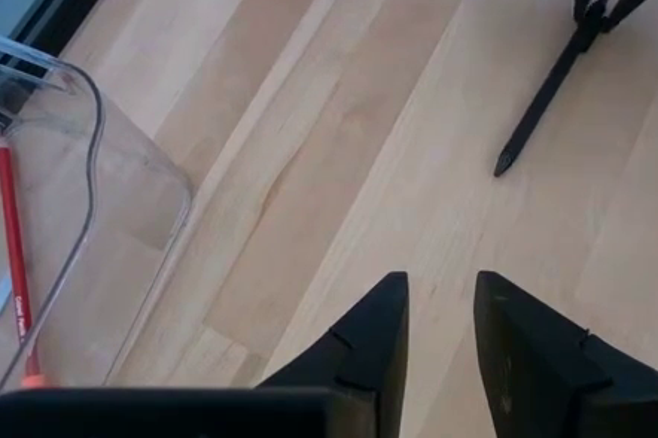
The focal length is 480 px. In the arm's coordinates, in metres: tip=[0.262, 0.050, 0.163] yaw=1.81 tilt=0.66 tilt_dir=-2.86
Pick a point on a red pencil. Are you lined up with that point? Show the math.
Red pencil: pixel (11, 228)
Going straight down, the gripper lands at: (427, 343)
Offset right in the picture ≈ -0.261 m
Offset up in the picture ≈ 0.070 m
Picture right, in the arm's axes = (cos(yaw), sin(yaw)) = (cos(1.81), sin(1.81)) = (-0.237, 0.972)
Picture up, in the arm's axes = (-sin(yaw), cos(yaw)) = (-0.972, -0.237)
Move = offset right × picture right + offset up × picture up = -0.261 × (-0.237, 0.972) + 0.070 × (-0.972, -0.237) = (-0.006, -0.270) m
Target = tip + move = (0.262, 0.050) + (-0.006, -0.270) = (0.256, -0.220) m
Distance to move = √((-0.006)² + (-0.270)²) = 0.270 m
Lined up (within 0.02 m)? 0.270 ≥ 0.02, so no
